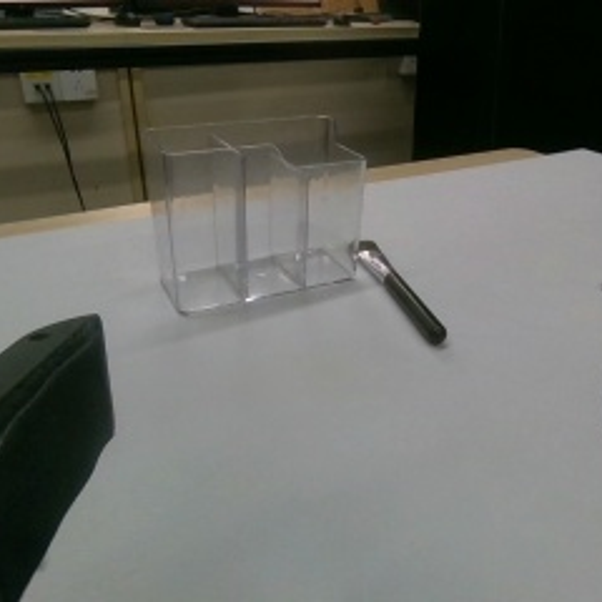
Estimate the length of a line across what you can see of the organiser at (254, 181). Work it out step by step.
Physical span: about 11.5 cm
Edge pixels: (250, 122), (267, 297)
Span in pixels = sqrt((267 - 250)^2 + (297 - 122)^2) = 176 px
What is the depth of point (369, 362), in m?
0.301
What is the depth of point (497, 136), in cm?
155.0
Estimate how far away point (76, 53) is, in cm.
99.7
